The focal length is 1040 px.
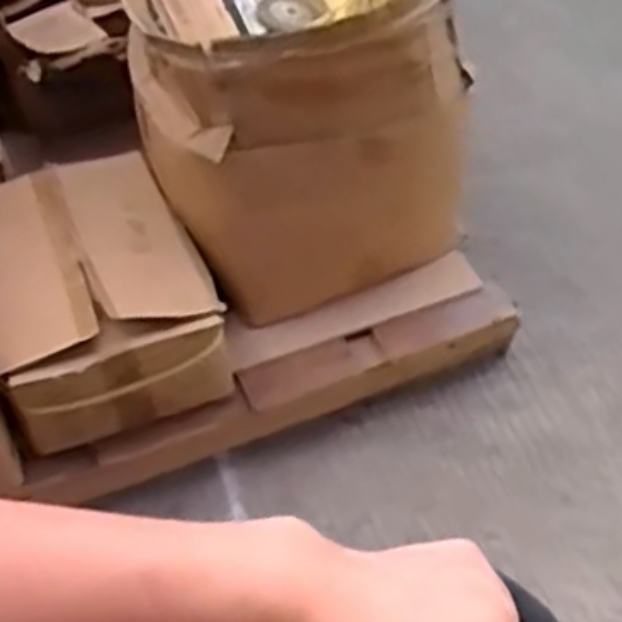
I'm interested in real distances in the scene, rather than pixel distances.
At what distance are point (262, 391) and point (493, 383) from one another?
1.300 ft

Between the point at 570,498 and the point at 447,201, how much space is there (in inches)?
19.91

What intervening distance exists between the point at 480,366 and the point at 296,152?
524 millimetres

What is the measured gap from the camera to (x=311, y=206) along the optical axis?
61.28 inches

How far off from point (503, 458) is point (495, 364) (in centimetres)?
19.9

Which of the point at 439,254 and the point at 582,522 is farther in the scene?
the point at 439,254

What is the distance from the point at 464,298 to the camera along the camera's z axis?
1716 mm

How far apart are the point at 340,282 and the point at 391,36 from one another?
42.4 centimetres

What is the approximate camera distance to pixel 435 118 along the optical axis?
1528 millimetres

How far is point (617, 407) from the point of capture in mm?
1694

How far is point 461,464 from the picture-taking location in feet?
5.303

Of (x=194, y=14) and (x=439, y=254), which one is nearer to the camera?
(x=194, y=14)

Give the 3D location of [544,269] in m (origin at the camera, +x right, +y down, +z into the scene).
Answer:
(0.451, -0.080, 1.974)

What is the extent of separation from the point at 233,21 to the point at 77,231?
15.60 inches

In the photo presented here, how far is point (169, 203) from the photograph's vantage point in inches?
63.52

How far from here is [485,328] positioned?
1.708m

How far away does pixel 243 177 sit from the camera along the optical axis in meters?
1.519

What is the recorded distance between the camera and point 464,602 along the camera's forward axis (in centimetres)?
43.9

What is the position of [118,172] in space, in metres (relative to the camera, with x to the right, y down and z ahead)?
(-0.294, -0.213, 1.656)

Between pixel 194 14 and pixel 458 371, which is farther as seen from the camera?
pixel 458 371

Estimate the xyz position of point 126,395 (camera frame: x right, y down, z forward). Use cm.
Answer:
(-25.7, 11.9, 150.8)
